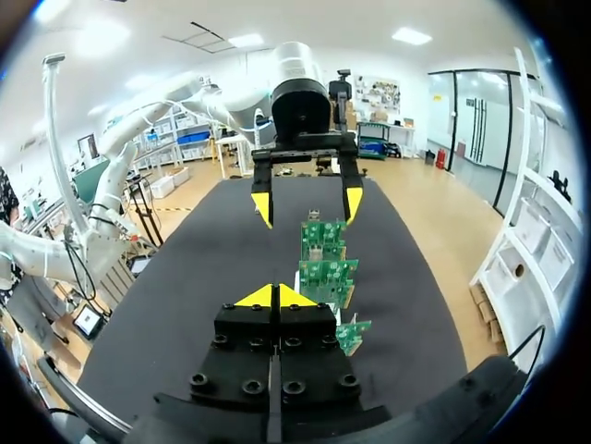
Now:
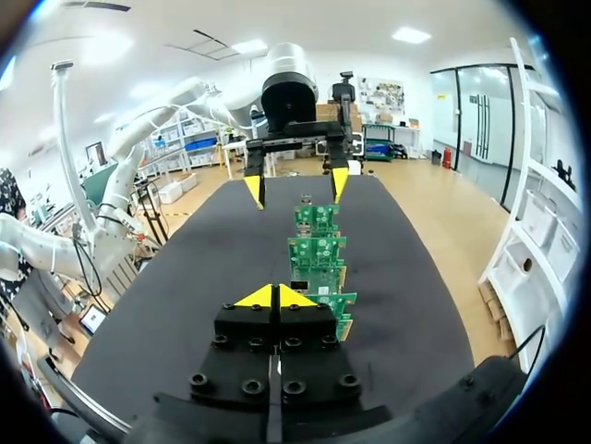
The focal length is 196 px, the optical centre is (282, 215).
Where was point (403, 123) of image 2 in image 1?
[397, 122]
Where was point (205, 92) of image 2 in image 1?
[201, 89]
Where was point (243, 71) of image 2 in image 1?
[238, 66]
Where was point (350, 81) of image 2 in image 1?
[347, 79]
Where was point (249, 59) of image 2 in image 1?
[245, 53]
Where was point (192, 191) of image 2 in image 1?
[184, 186]
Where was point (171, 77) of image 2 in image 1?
[165, 69]
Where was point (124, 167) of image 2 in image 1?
[116, 166]
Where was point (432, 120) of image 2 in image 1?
[427, 121]
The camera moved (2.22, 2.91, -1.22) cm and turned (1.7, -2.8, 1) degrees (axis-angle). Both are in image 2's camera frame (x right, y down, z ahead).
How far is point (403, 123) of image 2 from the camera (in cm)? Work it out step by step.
Same point in image 1: (397, 122)
Lens distortion: too large to triangulate
Depth ≈ 349.8 cm
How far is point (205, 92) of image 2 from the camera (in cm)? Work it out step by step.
Same point in image 1: (201, 89)
Lens distortion: too large to triangulate
Depth ≈ 54.5 cm
